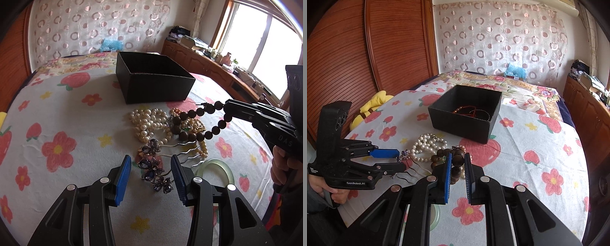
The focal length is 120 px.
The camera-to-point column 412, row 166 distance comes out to eight inches.
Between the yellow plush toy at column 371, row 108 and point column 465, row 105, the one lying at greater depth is the yellow plush toy at column 371, row 108.
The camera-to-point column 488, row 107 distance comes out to eleven inches.
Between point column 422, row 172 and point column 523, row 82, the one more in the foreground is point column 422, row 172.
